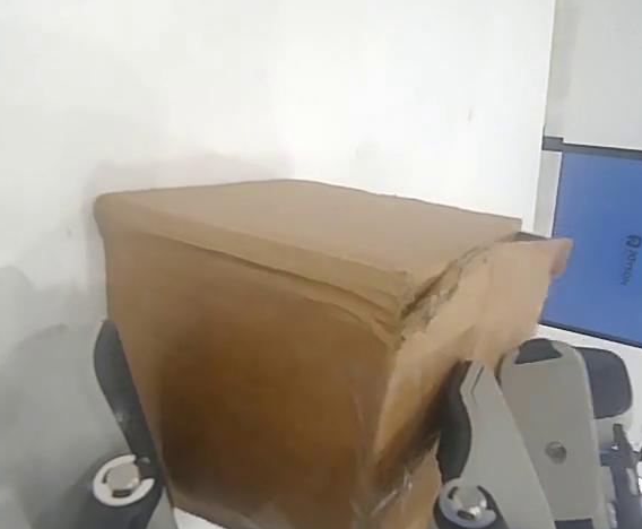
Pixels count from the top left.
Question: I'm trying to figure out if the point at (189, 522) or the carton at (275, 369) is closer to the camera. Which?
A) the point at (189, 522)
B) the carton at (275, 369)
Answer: B

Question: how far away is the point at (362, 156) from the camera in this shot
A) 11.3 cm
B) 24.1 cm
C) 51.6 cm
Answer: B

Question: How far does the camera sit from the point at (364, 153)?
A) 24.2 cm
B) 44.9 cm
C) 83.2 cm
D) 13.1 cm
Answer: A

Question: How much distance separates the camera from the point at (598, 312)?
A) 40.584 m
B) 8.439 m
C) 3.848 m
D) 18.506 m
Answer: C

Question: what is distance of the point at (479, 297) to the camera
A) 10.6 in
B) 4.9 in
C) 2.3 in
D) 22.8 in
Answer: B

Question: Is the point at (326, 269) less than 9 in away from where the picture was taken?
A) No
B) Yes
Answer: B

